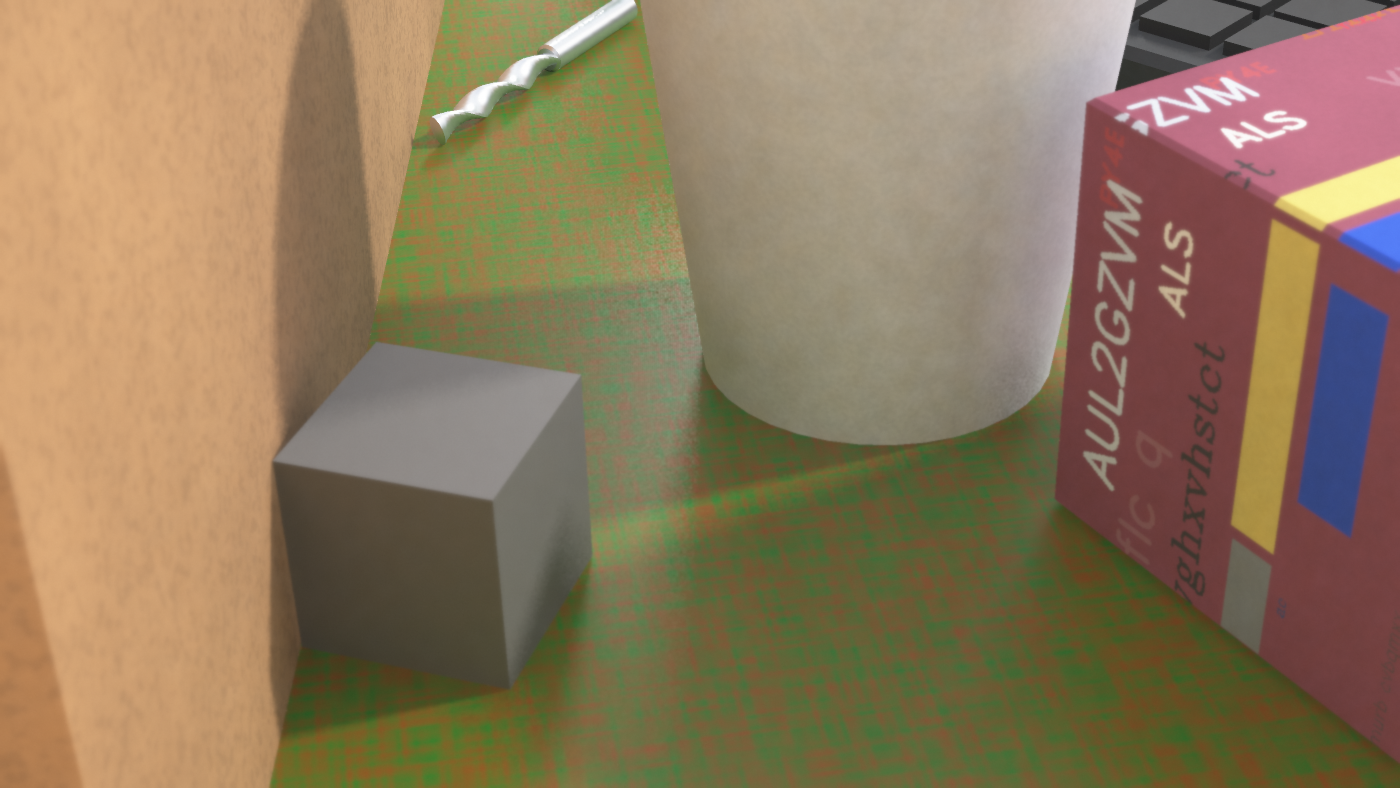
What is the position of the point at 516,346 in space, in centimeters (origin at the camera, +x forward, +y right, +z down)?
(36.0, -3.1, -0.8)

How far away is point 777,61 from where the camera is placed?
29.3 cm

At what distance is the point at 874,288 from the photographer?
0.313m

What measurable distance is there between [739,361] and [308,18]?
8.3 centimetres

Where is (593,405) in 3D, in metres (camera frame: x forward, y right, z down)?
(0.344, -0.017, 0.002)

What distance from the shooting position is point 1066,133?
307 mm

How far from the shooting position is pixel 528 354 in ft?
1.173

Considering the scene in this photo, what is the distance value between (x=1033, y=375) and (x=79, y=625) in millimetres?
183

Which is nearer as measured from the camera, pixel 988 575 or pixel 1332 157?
pixel 1332 157

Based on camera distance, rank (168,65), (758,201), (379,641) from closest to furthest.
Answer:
(168,65) → (379,641) → (758,201)

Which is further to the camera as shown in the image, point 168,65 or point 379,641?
point 379,641

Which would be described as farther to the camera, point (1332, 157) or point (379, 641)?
point (379, 641)

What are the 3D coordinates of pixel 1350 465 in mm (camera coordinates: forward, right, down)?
(260, 78, 9)

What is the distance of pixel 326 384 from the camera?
321mm

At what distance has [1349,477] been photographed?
0.857 ft

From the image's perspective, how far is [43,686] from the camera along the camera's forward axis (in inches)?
7.29

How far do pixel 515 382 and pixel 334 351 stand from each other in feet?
0.155

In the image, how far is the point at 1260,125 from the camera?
10.82 inches

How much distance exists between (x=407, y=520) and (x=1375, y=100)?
0.447ft

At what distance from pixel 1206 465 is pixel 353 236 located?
14.3 cm

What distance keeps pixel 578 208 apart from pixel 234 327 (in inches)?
5.85

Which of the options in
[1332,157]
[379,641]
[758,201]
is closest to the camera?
[1332,157]

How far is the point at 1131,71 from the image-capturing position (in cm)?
42.3
